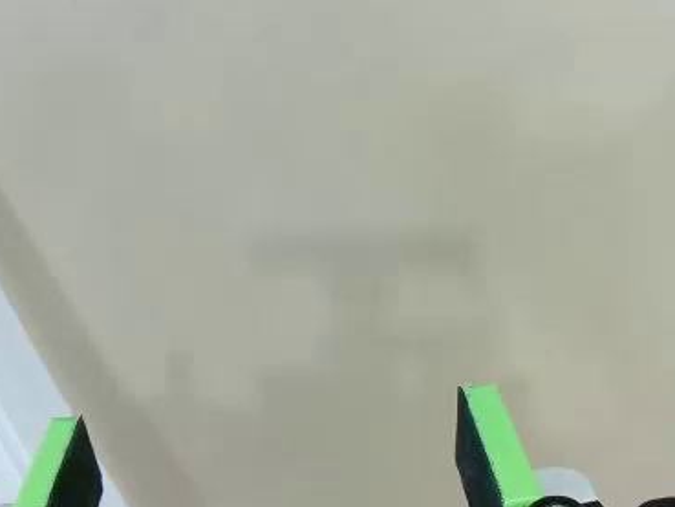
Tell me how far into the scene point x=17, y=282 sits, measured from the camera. 25.2 centimeters.
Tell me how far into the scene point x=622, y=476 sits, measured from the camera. 23.7 centimeters.
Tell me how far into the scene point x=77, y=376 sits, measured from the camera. 24.8 centimeters.
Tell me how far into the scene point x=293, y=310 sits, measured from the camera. 24.7 centimeters.
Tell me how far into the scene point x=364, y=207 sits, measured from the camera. 24.9 centimeters.
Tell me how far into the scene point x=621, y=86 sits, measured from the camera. 24.9 centimeters.
